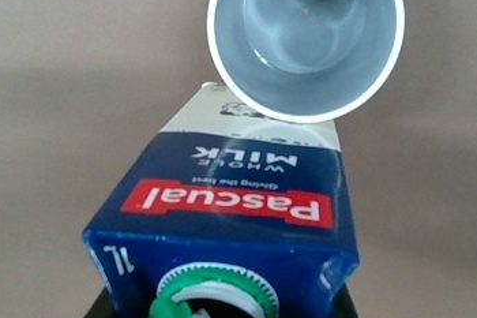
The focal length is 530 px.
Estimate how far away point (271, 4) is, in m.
0.308
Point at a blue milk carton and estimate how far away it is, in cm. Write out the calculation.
Location: (222, 249)
Edges: (98, 263), (358, 258)
Span in pixels = √((358 − 98)² + (263 − 258)²) = 260 px
True span ≈ 6.2 cm
Distance = focal length × true span / span in pixels = 530 × 6.2 / 260 = 12.6 cm
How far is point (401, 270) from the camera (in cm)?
35.0
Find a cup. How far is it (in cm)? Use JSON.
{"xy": [307, 18], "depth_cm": 31.0}
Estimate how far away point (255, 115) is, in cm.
23.1
